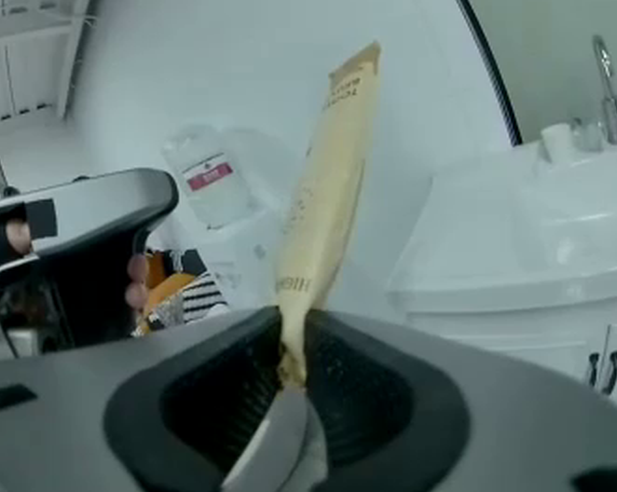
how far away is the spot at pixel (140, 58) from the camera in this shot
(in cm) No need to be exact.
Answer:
~127 cm.
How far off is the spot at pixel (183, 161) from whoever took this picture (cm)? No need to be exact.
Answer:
~105 cm.
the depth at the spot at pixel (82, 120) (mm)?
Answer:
~2378 mm.
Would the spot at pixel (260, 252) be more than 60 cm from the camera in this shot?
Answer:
Yep.
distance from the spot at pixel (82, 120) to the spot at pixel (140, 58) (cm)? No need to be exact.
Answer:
~186 cm.
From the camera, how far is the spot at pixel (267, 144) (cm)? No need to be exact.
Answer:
~109 cm.
